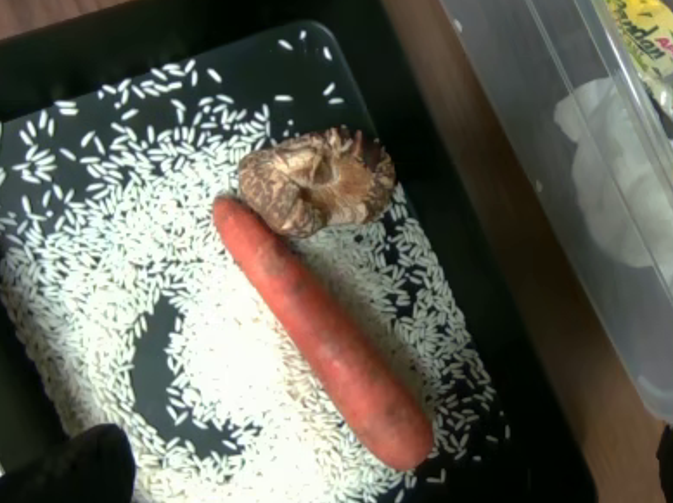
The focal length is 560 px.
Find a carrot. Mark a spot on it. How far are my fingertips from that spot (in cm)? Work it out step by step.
Where the fingertips would meet: at (392, 454), depth ≈ 9.5 cm
Carrot: at (372, 400), depth ≈ 22.3 cm
Ahead = object depth - fingertip depth = 22.3 - 9.5 = 12.8 cm
Right of the fingertips ≈ -0.9 cm
Down from the fingertips ≈ 2.3 cm
Total distance = sqrt(ahead^2 + right^2 + down^2) = sqrt(12.8^2 + (-0.9)^2 + 2.3^2) = 13.0 cm
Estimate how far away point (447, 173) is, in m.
0.233
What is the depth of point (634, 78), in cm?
18.1
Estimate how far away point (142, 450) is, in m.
0.224
